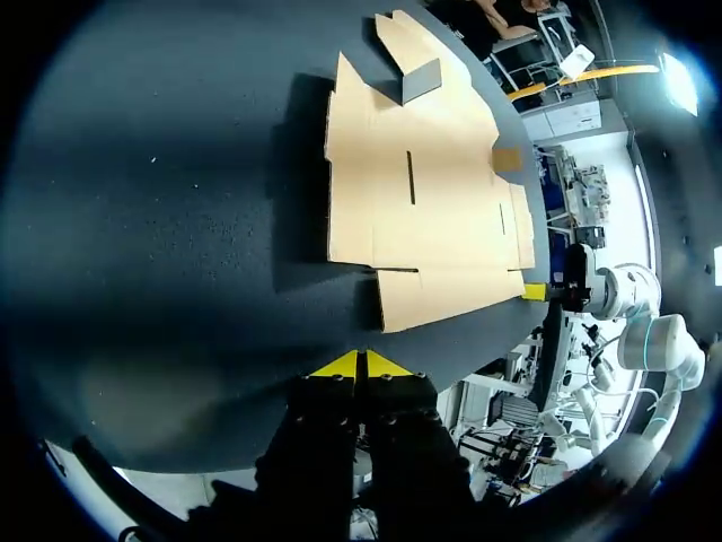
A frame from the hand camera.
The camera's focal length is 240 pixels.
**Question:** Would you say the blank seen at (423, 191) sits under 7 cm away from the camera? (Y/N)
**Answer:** N

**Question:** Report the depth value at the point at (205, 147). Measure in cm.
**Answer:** 8.4

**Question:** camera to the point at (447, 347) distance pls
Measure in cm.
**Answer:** 18.7

